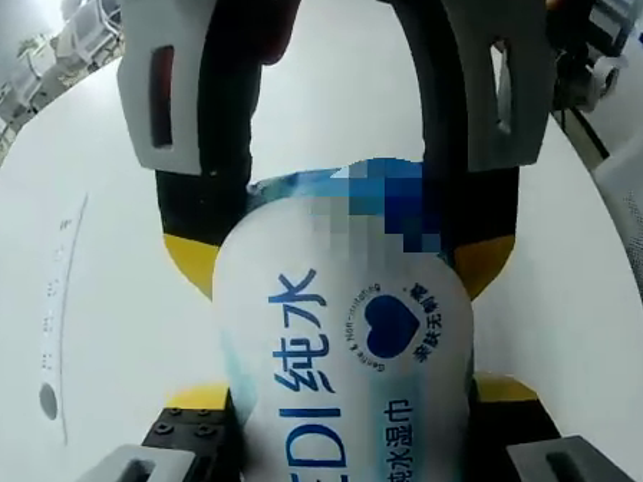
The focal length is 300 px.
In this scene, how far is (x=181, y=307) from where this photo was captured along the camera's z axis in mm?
212

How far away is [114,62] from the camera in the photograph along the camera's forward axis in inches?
19.30

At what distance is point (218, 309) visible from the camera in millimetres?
85

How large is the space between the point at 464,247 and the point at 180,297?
20.8 centimetres

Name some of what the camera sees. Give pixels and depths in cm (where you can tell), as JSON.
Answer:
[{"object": "white round table", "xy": [86, 346]}, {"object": "wet-wipe pack", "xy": [352, 375], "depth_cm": 7.0}]

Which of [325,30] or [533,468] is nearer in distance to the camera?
[533,468]

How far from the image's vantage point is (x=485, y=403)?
72mm

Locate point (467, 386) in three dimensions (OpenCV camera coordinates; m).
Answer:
(0.042, 0.042, 0.073)

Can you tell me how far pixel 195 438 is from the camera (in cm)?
6.2

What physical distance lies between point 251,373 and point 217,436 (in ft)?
0.068

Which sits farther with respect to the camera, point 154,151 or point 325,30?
point 325,30

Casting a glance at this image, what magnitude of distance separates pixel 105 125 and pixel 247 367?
0.468 metres

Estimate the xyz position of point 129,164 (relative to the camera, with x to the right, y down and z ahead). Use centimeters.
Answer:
(-22.5, -9.0, 29.6)

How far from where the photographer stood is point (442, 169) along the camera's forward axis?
69 millimetres

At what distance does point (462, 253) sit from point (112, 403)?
10.81 inches

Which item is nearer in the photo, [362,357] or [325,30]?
[362,357]

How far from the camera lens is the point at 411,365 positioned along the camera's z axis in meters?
0.070

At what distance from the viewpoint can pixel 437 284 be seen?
3.01 inches
